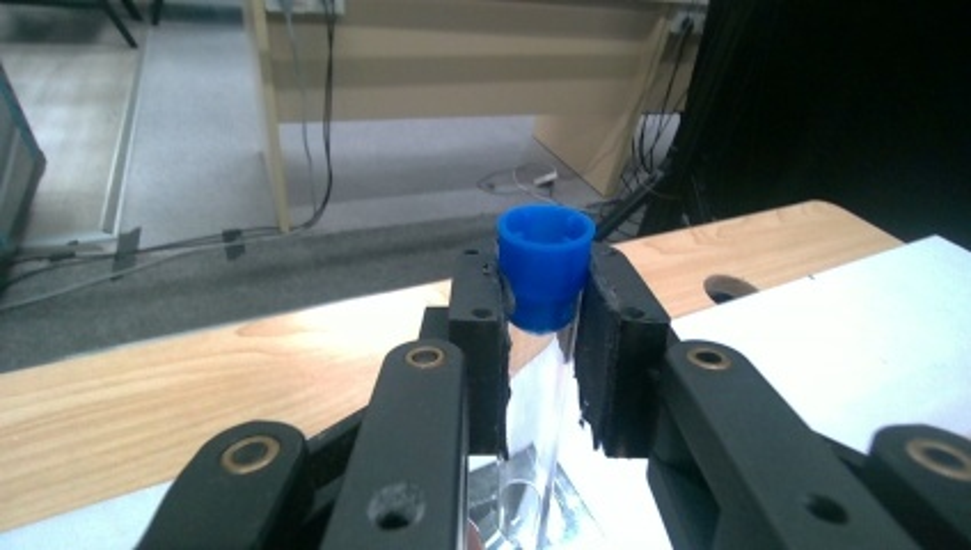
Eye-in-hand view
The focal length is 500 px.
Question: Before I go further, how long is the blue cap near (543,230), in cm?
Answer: Approximately 2.6 cm.

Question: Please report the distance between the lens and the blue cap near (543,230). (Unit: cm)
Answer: Approximately 10.6 cm.

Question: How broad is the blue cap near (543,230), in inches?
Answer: Approximately 0.7 in.

